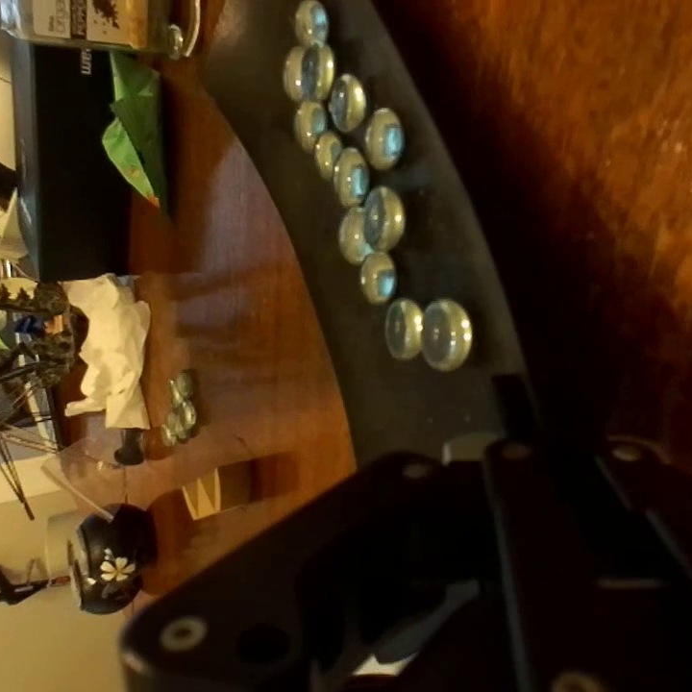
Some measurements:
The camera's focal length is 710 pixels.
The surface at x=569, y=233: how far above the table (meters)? 0.000 m.
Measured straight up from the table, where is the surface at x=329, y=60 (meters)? 0.024 m.
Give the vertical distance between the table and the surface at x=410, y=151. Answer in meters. 0.030 m.
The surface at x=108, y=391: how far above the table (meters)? 0.022 m.
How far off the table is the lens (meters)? 0.146 m.
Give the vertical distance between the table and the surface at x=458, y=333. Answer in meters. 0.037 m.
